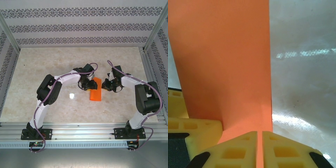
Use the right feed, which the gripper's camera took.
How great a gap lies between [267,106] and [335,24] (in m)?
0.073

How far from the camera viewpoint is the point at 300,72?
90 millimetres

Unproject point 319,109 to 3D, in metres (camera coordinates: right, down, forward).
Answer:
(0.045, 0.017, 0.089)

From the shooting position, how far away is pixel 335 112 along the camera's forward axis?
0.084 m

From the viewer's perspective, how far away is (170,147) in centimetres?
8.1

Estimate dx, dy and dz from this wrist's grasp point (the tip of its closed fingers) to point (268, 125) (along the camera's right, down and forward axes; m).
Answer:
(0.008, 0.000, 0.025)

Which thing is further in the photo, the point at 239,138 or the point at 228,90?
the point at 228,90

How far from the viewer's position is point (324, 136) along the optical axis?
0.302 ft

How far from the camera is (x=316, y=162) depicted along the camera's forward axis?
0.054 m

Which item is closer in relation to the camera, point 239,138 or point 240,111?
point 239,138

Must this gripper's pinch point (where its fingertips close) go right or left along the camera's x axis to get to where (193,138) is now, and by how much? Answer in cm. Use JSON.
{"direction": "left", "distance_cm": 4.2}

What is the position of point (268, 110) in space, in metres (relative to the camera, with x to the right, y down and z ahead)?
(0.014, 0.022, 0.114)

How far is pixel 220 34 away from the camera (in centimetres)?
10.6

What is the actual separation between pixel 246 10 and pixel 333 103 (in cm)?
8.5

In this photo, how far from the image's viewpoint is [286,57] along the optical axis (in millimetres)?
93

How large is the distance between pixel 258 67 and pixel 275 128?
0.054 metres

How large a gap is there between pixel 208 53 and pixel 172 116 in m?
0.067

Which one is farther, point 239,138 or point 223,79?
point 223,79

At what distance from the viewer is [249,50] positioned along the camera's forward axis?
10.5cm

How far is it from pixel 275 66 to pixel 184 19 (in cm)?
7.8

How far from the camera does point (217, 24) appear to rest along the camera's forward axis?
0.104 metres

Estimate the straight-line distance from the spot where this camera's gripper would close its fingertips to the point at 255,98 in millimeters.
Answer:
33

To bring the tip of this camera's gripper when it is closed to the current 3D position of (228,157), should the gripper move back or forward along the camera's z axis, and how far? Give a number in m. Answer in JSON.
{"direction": "back", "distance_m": 0.022}

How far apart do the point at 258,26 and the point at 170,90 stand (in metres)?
0.109

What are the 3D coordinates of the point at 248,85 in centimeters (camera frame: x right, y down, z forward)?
(-0.3, 0.2, 11.2)
